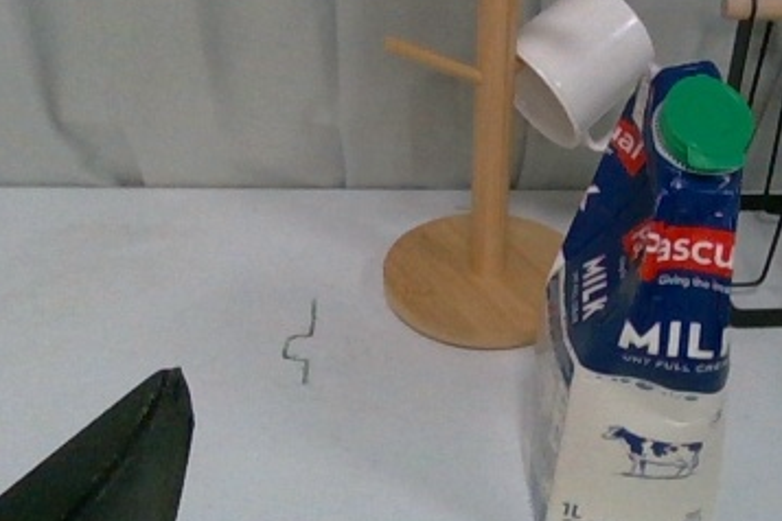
* **remaining stroke from the jaw tips to the cap (centimeters):** 18
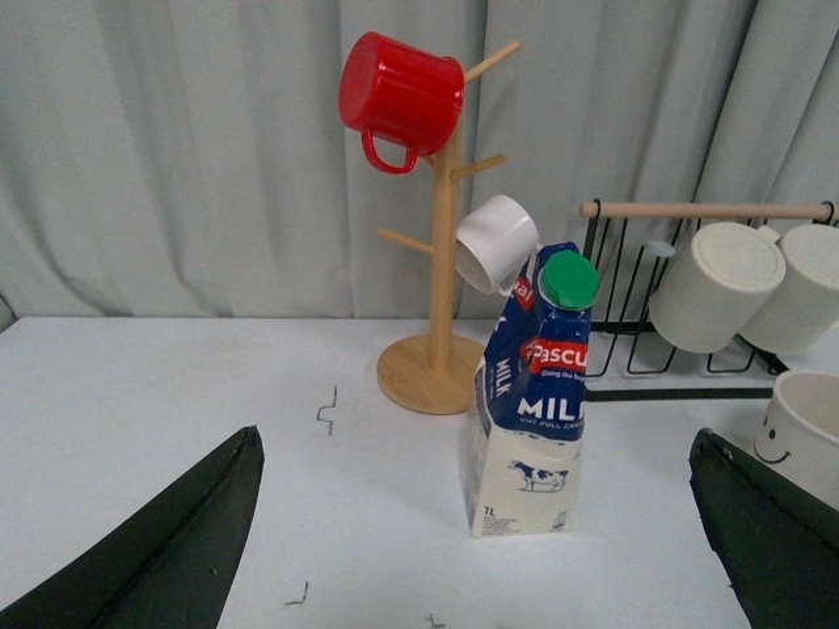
* **remaining stroke from the jaw tips to the cap located at (569, 275) (centimeters):** 18
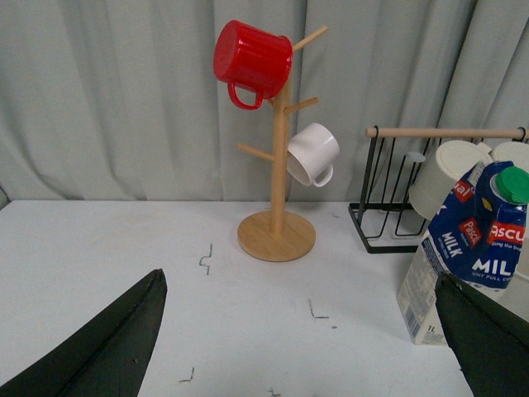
* **remaining stroke from the jaw tips to the cup located at (312, 149) (centimeters):** 36
